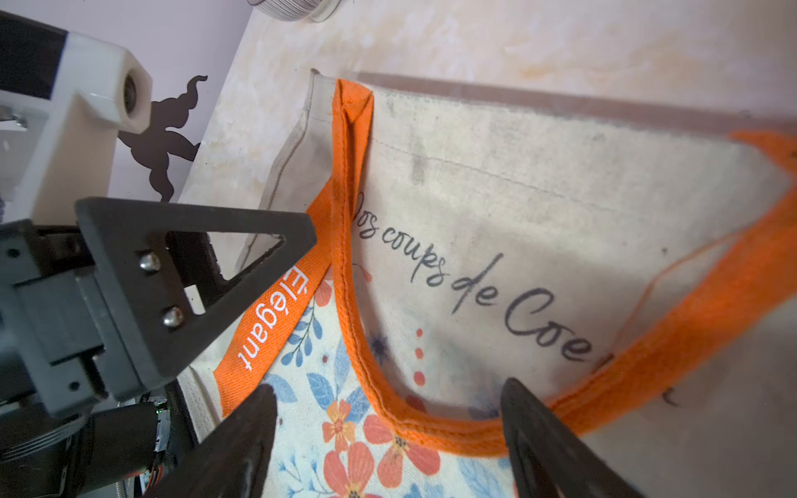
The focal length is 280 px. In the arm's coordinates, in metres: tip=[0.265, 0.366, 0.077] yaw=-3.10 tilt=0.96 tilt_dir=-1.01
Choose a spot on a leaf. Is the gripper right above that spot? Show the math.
Leaf: pixel (319, 384)
Where the gripper would land: (446, 384)
Offset right in the picture ~ -0.086 m
Offset up in the picture ~ -0.006 m
Picture right, in the arm's axes = (cos(yaw), sin(yaw)) = (cos(-3.10), sin(-3.10)) = (-0.999, -0.042)
Picture up, in the arm's axes = (-sin(yaw), cos(yaw)) = (0.042, -0.999)
Move = offset right * picture right + offset up * picture up = -0.086 * (-0.999, -0.042) + (-0.006) * (0.042, -0.999) = (0.086, 0.010) m
Goal = tip + move = (0.265, 0.366) + (0.086, 0.010) = (0.351, 0.376) m
Length of the move = sqrt(0.086**2 + 0.010**2) = 0.087 m
Lined up (within 0.02 m)? 0.087 >= 0.02, so no
